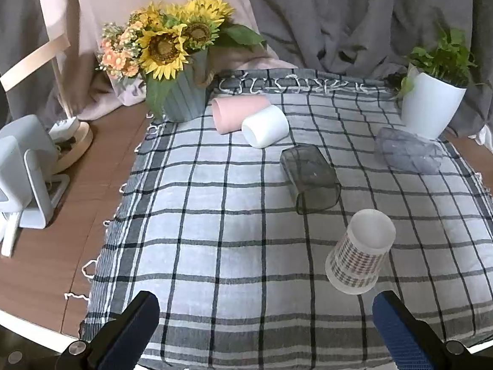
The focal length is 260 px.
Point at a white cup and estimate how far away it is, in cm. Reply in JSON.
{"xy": [265, 127], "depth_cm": 42.6}
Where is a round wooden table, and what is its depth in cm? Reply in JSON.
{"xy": [108, 180], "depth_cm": 43.7}
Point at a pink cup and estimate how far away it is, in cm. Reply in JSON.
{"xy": [234, 111], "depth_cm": 44.5}
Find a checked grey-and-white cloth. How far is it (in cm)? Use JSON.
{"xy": [227, 236], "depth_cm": 35.5}
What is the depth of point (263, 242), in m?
0.35
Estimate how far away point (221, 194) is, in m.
0.40
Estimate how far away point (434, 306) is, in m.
0.28
